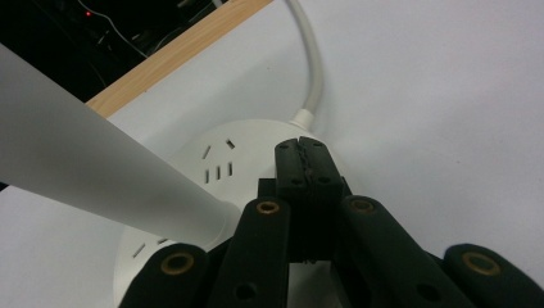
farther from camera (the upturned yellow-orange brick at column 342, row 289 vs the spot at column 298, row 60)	upturned yellow-orange brick not visible
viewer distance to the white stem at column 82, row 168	62 mm
